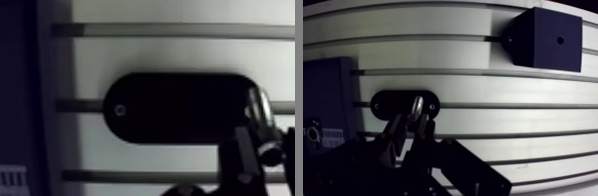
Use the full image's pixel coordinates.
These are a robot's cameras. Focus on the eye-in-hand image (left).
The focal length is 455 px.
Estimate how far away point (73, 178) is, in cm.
30.9
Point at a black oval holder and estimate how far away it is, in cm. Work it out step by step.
Pixel: (169, 105)
Endpoints: (179, 73), (179, 144)
Apparent size = 144 - 73 = 71 px
Actual size ~ 4.4 cm
Distance from the camera = focal length * actual size / apparent size = 455 * 4.4 / 71 = 28.2 cm
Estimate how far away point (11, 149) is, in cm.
29.3
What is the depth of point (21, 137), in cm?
29.2
